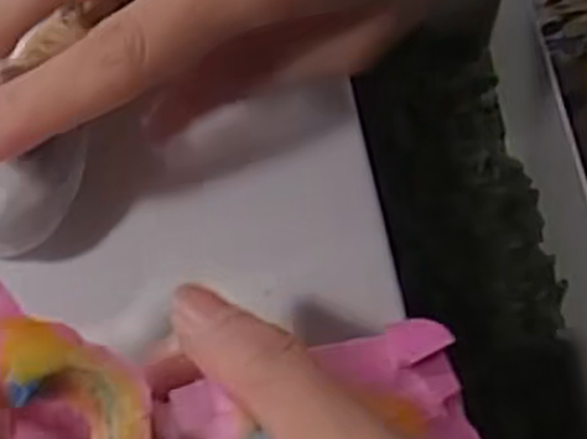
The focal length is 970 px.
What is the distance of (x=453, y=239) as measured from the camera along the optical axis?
366mm

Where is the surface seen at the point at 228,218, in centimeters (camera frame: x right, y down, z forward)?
(-1.9, 0.0, 27.2)

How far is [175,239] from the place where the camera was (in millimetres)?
269

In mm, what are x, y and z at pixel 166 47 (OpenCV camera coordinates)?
(-26, -35, 194)

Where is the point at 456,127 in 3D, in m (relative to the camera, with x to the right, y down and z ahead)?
(0.062, -0.036, 0.384)

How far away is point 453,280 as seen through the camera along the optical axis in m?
0.36

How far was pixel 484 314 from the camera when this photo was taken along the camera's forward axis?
364 mm

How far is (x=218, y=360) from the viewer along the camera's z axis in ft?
0.66

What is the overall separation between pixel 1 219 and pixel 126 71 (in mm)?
59

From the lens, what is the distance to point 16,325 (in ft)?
0.63

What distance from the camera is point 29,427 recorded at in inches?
8.15

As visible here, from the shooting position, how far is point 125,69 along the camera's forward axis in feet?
0.63

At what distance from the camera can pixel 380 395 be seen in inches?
9.04

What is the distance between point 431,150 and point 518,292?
61 millimetres

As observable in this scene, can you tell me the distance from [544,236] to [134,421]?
21.6cm
